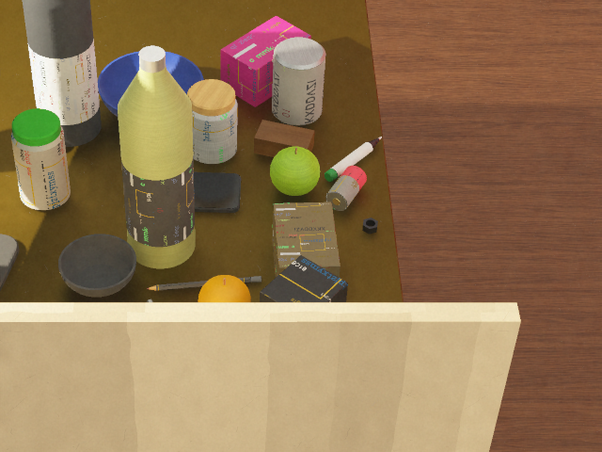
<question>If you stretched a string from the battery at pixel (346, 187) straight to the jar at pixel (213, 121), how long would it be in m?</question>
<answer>Approx. 0.20 m.</answer>
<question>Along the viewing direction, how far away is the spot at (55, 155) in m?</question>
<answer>Approx. 1.66 m.</answer>
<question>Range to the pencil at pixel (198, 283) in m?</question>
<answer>Approx. 1.63 m.</answer>
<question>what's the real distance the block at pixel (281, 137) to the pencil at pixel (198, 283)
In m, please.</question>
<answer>Approx. 0.28 m.</answer>
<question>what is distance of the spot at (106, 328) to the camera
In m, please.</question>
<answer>Approx. 1.00 m.</answer>
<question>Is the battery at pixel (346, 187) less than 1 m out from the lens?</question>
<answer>Nope.</answer>
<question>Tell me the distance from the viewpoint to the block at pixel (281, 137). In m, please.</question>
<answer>Approx. 1.80 m.</answer>
